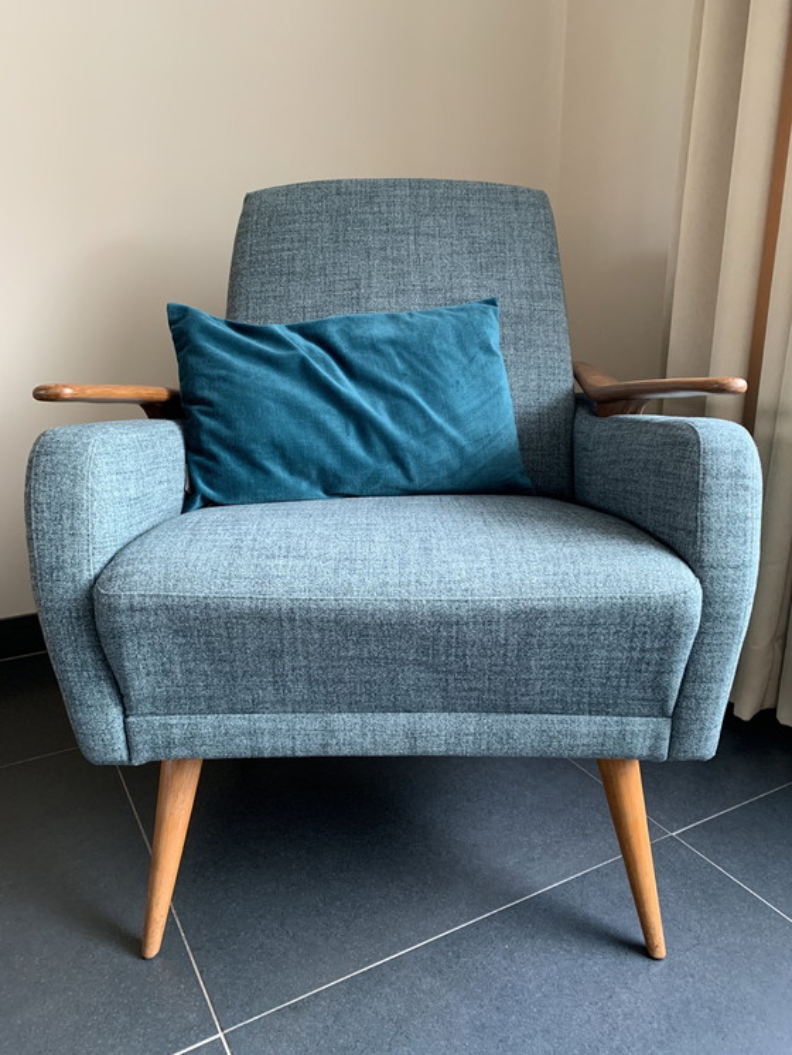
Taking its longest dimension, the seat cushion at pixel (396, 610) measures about 57.1 centimetres.
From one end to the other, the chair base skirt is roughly 53.0 centimetres.
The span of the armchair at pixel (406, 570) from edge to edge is 71.1 centimetres.
